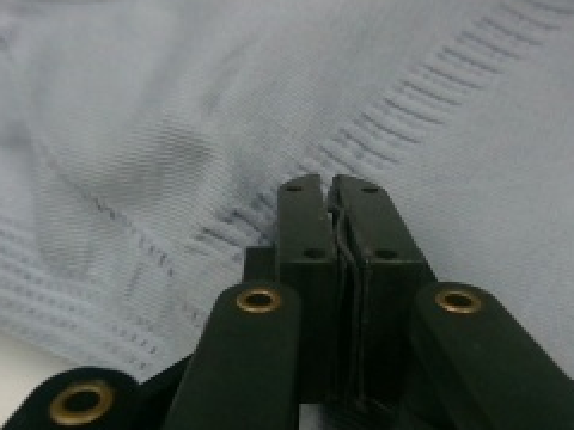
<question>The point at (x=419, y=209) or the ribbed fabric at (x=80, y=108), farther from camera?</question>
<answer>ribbed fabric at (x=80, y=108)</answer>
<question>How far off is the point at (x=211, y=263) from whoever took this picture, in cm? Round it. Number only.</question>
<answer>11</answer>
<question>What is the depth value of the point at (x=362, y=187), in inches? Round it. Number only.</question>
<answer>4</answer>
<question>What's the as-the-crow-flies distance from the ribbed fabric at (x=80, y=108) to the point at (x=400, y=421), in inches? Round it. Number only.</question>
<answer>4</answer>
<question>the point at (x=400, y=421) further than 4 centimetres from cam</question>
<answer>yes</answer>
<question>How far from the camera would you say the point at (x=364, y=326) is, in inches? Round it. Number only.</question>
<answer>3</answer>
